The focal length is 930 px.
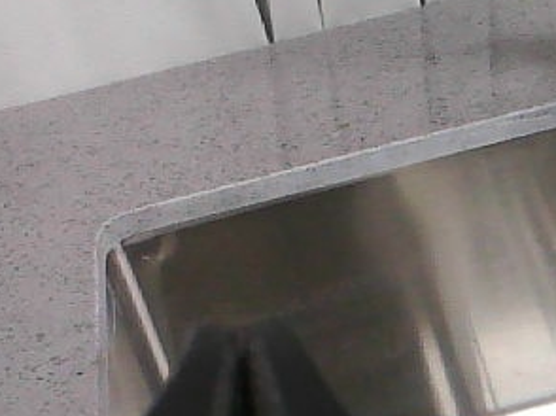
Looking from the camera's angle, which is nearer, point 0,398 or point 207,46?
point 0,398

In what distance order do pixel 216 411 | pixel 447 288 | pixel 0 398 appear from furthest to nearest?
pixel 447 288 → pixel 0 398 → pixel 216 411

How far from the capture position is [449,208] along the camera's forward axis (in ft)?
1.690

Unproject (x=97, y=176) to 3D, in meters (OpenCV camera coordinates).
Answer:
(-0.104, -0.018, 0.533)

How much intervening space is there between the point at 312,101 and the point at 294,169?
0.079 metres

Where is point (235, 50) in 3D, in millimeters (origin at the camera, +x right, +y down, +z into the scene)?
(-30, -111, 648)

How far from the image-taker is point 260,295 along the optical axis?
518 mm

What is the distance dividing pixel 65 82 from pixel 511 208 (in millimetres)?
315

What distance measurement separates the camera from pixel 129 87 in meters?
0.632

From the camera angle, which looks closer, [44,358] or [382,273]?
[44,358]

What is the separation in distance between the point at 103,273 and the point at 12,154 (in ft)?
0.539

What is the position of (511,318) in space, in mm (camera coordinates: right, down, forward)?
(137, 65, 558)

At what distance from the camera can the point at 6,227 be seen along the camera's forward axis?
50.4 centimetres

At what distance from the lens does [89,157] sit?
556 millimetres

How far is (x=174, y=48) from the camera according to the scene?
641mm

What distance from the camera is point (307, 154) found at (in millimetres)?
511

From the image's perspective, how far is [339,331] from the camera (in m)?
0.541

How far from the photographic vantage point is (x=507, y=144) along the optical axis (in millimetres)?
504

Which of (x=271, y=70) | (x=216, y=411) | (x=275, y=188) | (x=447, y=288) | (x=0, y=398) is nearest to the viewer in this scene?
(x=216, y=411)

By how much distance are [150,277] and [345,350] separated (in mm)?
130

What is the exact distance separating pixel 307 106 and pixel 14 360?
0.781 feet

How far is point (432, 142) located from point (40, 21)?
0.284 metres

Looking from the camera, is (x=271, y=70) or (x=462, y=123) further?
(x=271, y=70)
